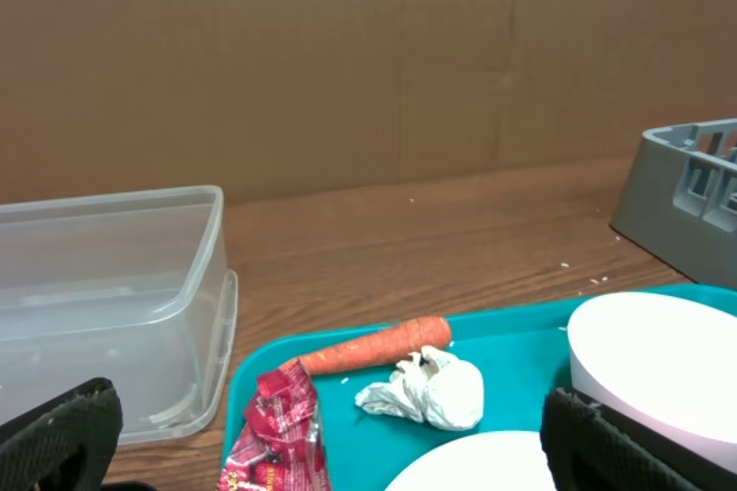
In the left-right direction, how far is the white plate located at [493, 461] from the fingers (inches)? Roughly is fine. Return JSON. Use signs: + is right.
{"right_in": 4}

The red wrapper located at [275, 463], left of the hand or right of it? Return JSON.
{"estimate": "left"}

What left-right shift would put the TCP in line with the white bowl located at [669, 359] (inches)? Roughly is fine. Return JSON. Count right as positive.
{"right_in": 8}

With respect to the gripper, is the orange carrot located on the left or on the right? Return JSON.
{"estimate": "right"}

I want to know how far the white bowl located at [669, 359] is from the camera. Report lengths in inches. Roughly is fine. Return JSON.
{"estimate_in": 10}

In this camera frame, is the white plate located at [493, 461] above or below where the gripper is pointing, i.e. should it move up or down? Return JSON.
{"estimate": "down"}

